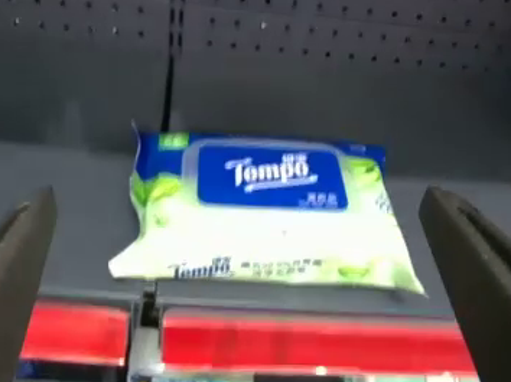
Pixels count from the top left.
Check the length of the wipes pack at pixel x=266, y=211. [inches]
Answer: 6.8 inches.
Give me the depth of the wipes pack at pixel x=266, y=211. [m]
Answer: 0.300 meters.
